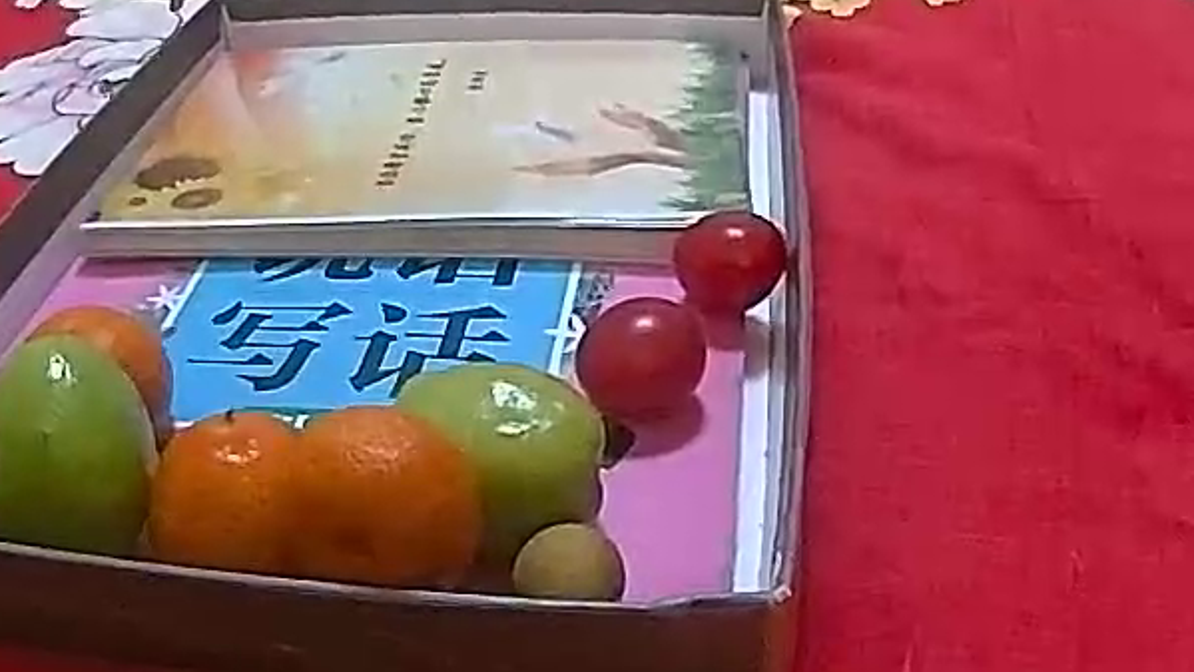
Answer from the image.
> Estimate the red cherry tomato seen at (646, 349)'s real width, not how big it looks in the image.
Around 3.0 centimetres, I'd say.
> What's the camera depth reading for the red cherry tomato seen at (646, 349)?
Around 28.7 centimetres.
